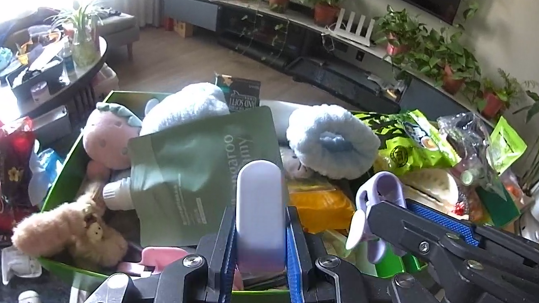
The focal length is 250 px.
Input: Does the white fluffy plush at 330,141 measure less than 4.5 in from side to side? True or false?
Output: true
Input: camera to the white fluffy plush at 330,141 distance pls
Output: 0.201 m
